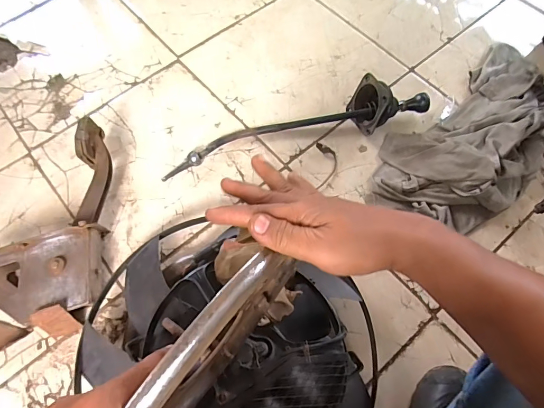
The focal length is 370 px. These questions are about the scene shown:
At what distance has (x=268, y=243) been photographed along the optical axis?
10.92 inches

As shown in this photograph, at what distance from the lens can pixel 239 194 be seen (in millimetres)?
336

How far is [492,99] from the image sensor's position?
2.638 ft

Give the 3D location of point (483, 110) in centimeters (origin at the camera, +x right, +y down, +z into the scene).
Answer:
(45.3, -19.9, 79.3)

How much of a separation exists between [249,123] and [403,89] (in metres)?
0.357

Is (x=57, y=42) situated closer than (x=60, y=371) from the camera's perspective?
No

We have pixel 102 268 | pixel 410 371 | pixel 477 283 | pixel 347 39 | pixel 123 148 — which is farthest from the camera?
pixel 347 39

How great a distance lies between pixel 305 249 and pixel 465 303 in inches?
4.56

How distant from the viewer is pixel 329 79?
86.2cm

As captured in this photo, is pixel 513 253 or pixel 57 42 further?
pixel 57 42

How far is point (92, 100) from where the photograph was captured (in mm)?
847

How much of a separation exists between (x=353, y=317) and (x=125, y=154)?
1.869ft

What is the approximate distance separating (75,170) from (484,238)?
84.4 cm

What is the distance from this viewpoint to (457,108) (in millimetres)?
808

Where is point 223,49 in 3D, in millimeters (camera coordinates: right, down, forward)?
(-117, -371, 895)

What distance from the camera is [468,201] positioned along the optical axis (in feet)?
2.375

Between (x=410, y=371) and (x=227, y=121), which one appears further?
(x=227, y=121)

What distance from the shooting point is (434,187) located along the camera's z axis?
0.748 meters

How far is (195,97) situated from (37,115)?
1.165 ft

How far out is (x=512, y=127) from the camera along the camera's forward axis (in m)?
0.734

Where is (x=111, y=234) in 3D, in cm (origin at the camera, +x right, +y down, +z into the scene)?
(-31.6, 6.1, 73.0)

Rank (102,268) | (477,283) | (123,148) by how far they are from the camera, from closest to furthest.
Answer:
(477,283) < (102,268) < (123,148)

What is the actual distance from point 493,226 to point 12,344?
91.2 centimetres
